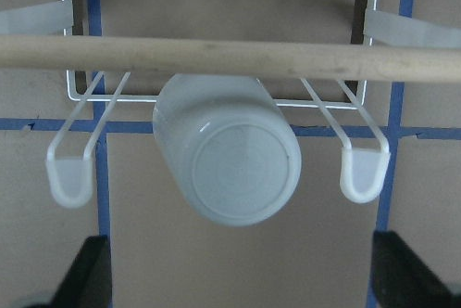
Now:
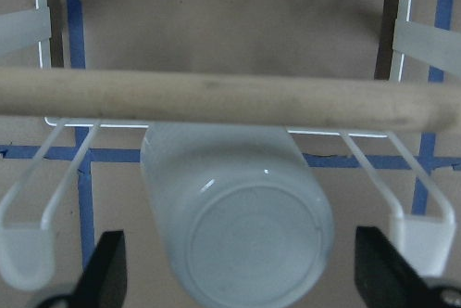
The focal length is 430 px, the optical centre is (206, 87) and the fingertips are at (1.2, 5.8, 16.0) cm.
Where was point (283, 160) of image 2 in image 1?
[262, 107]
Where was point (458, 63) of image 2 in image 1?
[407, 41]
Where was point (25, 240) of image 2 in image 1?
[71, 169]
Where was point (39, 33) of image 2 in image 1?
[64, 22]
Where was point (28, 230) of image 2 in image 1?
[73, 161]
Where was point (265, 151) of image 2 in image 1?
[249, 101]
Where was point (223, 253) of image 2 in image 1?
[218, 175]
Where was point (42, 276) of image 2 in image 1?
[83, 197]
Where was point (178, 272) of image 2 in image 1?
[184, 190]
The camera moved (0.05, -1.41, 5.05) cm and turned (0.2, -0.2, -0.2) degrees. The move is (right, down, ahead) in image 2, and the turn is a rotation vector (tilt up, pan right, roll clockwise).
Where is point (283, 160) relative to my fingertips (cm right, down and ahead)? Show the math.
In image 1: (262, 107)
Lens distortion: small
Corrected for the turn = (262, 107) rotated by (-0.2, 0.2, 0.2) degrees = (263, 109)
Parallax in y = 109 − 160 = -51 px
Pixels from centre = 109 − 87 = 22 px
Depth = (focal length × move down − pixels from centre × move ahead) ÷ parallax = (430 × (-1.41) − 22 × 5.05) ÷ (-51) = (-606.3 − 111.1) ÷ (-51) = -717.4 ÷ (-51) = 14.1 cm
Right of the camera = (x − centre x) × depth ÷ focal length = (283 − 206) × 14.1 ÷ 430 = 2.5 cm
Down from the camera = (y − centre y) × depth ÷ focal length = (160 − 87) × 14.1 ÷ 430 = 2.4 cm
Offset = (right, down, depth) − fingertips = (2.5, 2.4, 14.1) − (1.2, 5.8, 16.0) = (1.3, -3.4, -1.9) cm
Between the fingers? no
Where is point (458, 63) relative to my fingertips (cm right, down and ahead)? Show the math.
In image 1: (407, 41)
Lens distortion: small
Corrected for the turn = (407, 41) rotated by (-0.2, 0.2, 0.2) degrees = (409, 43)
Parallax in x = 409 − 458 = -49 px
Pixels from centre = 409 − 206 = 203 px
Depth = (focal length × move right − pixels from centre × move ahead) ÷ parallax = (430 × 0.05 − 203 × 5.05) ÷ (-49) = (21.5 − 1025.15) ÷ (-49) = -1003.65 ÷ (-49) = 20.5 cm
Right of the camera = (x − centre x) × depth ÷ focal length = (458 − 206) × 20.5 ÷ 430 = 12.0 cm
Down from the camera = (y − centre y) × depth ÷ focal length = (63 − 87) × 20.5 ÷ 430 = -1.1 cm
Offset = (right, down, depth) − fingertips = (12.0, -1.1, 20.5) − (1.2, 5.8, 16.0) = (10.8, -6.9, 4.5) cm
Between the fingers? no
